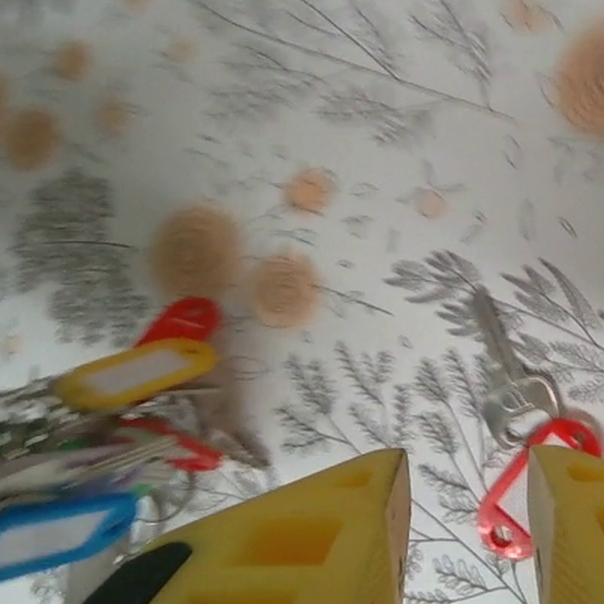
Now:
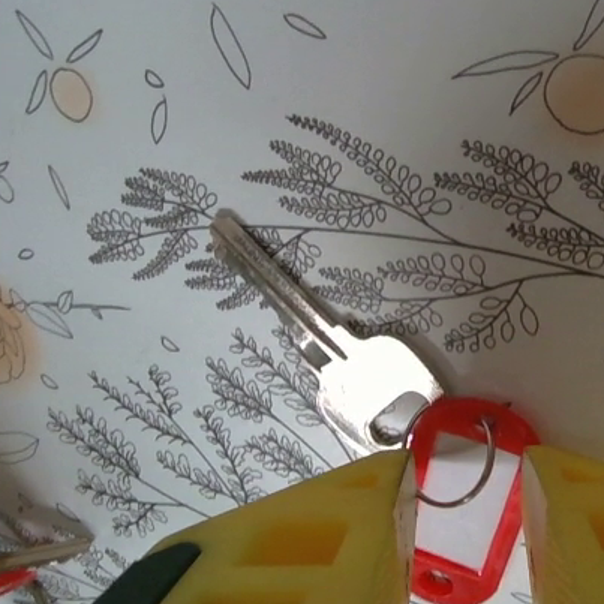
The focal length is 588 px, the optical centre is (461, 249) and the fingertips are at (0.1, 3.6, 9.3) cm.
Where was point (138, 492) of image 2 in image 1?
[320, 425]
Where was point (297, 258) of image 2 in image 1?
[508, 322]
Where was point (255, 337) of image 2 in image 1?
[460, 355]
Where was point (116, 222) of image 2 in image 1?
[413, 268]
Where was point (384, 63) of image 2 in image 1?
[596, 255]
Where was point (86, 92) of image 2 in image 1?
[438, 205]
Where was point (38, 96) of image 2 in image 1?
[408, 196]
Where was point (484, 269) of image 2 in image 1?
out of view
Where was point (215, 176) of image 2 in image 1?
[485, 268]
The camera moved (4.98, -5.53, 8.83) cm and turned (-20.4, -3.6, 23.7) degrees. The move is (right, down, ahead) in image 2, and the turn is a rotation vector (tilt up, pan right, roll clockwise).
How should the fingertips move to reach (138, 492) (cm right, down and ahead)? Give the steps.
Same point in image 1: (320, 425)
Lens distortion: small
Without the rotation = (320, 425) rotated by (20.4, 3.6, -23.7) degrees = (400, 247)
Disparity in x = 400 - 138 = 262 px
Pixels from centre = 400 - 461 = -61 px
Depth = (focal length * move right - pixels from centre * move ahead) / disparity = (588 * 4.98 - (-61) * 8.83) / 262 = (2928.24 - (-538.63)) / 262 = 3466.87 / 262 = 13.2 cm
Right of the camera: about -7.4 cm
Down from the camera: about 5.5 cm
Offset = (right, down, depth) - fingertips = (-7.4, 5.5, 13.2) - (0.1, 3.6, 9.3) = (-7.5, 1.9, 3.9) cm
If I closed now, would that point be between the fingertips? no
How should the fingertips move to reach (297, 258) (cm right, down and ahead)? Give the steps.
Same point in image 1: (508, 322)
Lens distortion: small
Without the rotation = (508, 322) rotated by (20.4, 3.6, -23.7) degrees = (529, 81)
Disparity in x = 529 - 297 = 232 px
Pixels from centre = 529 - 461 = 68 px
Depth = (focal length * move right - pixels from centre * move ahead) / disparity = (588 * 4.98 - 68 * 8.83) / 232 = (2928.24 - 600.44) / 232 = 2327.8 / 232 = 10.0 cm
Right of the camera = (x - centre x) * depth / focal length = (297 - 461) * 10.0 / 588 = -2.8 cm
Down from the camera = (y - centre y) * depth / focal length = (258 - 249) * 10.0 / 588 = 0.2 cm
Offset = (right, down, depth) - fingertips = (-2.8, 0.2, 10.0) - (0.1, 3.6, 9.3) = (-2.9, -3.4, 0.7) cm
If I closed now, would that point be between the fingertips? no
